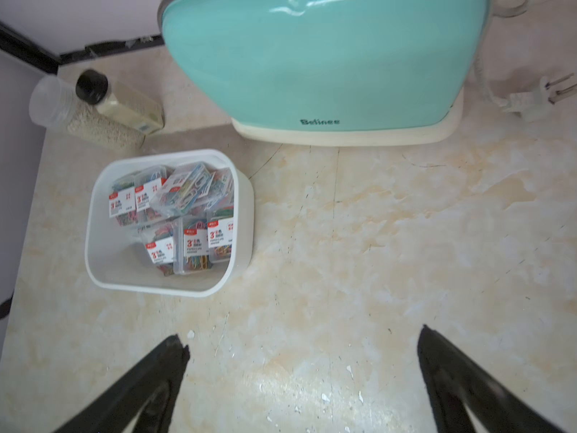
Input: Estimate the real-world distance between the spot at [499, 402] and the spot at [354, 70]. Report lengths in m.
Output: 0.194 meters
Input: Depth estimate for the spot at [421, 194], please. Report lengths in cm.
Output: 27.1 centimeters
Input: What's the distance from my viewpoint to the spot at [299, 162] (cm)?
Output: 32.8 centimeters
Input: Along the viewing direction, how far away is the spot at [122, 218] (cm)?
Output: 36.3 centimeters
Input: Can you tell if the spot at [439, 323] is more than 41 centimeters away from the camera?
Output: No
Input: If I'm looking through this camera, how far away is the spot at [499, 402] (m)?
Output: 0.059 meters
